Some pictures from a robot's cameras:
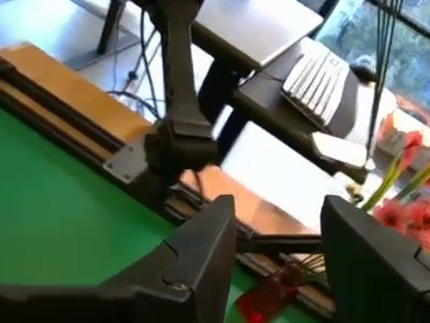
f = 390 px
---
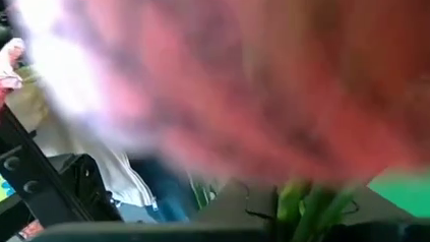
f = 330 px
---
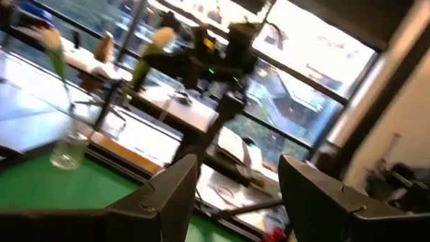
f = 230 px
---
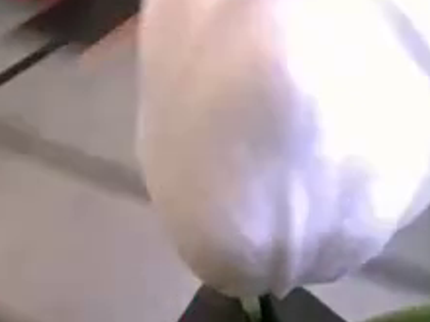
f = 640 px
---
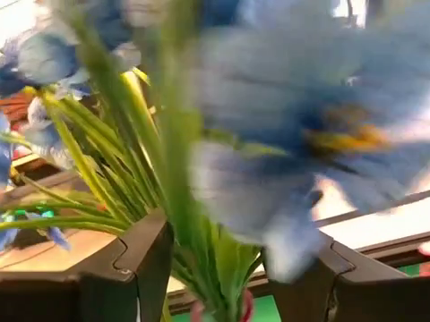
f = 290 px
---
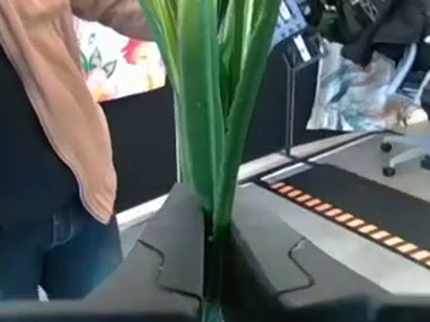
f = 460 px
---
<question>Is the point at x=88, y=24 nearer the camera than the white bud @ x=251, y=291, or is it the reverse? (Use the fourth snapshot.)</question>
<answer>The white bud @ x=251, y=291.</answer>
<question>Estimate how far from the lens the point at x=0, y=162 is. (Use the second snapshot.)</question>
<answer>212 mm.</answer>
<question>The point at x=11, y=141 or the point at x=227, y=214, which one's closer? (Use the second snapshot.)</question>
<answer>The point at x=227, y=214.</answer>
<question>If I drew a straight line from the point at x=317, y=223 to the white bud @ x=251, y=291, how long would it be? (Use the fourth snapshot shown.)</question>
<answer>14 mm.</answer>
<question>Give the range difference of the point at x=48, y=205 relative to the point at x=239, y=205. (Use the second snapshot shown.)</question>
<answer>169 mm.</answer>
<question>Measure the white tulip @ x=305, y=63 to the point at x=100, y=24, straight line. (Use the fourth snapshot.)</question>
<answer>3107 mm.</answer>
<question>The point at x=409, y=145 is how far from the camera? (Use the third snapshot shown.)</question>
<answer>3218 mm.</answer>
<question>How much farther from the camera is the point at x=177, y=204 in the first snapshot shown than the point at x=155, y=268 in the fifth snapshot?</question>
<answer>557 mm.</answer>
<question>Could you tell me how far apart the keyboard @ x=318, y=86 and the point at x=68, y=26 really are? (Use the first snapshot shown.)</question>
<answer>2010 mm.</answer>
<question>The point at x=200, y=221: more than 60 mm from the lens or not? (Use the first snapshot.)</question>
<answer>Yes.</answer>
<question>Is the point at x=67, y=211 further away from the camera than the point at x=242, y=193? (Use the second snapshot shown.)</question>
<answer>Yes.</answer>
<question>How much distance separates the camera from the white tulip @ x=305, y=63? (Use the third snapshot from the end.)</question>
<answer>81 mm.</answer>
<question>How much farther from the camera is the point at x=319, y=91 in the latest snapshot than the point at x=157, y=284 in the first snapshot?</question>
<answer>2915 mm.</answer>
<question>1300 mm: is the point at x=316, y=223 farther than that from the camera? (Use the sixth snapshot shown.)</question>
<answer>Yes.</answer>
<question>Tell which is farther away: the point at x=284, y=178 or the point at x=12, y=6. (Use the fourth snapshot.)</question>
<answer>The point at x=12, y=6.</answer>
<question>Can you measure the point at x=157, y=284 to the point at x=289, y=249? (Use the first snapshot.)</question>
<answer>507 mm.</answer>
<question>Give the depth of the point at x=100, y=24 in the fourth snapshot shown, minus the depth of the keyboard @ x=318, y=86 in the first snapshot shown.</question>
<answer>2081 mm.</answer>
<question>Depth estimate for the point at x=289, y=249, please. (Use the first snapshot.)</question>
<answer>545 mm.</answer>
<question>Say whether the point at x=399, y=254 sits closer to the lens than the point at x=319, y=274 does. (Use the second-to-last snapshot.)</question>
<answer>No.</answer>
